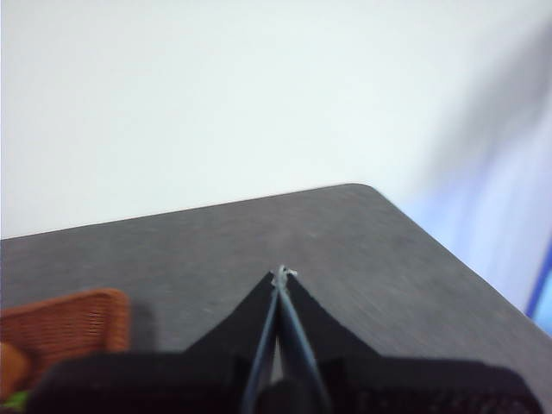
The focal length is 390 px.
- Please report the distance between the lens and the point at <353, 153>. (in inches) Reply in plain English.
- About 32.0 inches from the camera.
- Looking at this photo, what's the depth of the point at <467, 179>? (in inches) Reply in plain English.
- 37.1 inches, roughly.
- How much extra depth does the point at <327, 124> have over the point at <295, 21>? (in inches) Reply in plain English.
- About 4.2 inches further away.
